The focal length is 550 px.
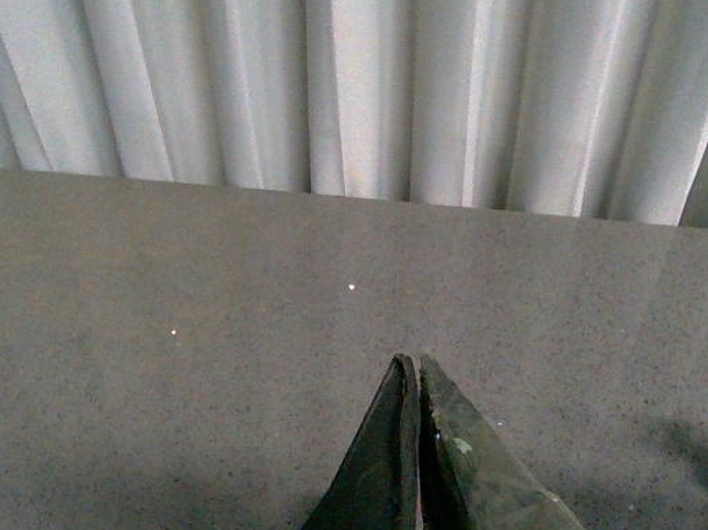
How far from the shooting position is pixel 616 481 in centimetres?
35.3

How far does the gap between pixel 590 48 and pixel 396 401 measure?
592mm

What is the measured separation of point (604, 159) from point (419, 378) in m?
0.662

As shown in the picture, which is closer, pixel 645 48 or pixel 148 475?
pixel 148 475

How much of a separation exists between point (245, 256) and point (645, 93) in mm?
486

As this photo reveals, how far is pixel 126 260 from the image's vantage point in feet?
1.934

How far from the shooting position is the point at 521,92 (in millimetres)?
637

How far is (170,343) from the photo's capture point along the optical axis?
477mm

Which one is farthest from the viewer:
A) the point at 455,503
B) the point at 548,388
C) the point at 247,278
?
the point at 247,278

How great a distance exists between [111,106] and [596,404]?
0.632 m

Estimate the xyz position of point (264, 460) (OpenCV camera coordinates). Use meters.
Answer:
(-0.060, 0.132, 0.371)

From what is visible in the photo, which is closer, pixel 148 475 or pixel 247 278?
pixel 148 475

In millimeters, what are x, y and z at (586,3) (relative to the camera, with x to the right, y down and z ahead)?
(235, -264, 539)

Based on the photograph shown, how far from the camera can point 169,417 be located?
40.6cm

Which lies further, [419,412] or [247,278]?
[247,278]

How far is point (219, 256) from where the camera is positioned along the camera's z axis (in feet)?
1.969

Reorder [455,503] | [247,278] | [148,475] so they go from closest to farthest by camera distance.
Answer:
[455,503] < [148,475] < [247,278]

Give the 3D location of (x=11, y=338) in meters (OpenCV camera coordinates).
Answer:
(-0.300, 0.065, 0.481)

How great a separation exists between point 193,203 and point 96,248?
144 mm

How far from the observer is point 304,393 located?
42.4 cm

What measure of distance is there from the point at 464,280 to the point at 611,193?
0.896 feet

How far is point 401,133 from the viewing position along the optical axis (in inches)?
26.72

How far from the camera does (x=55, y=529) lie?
1.084 ft
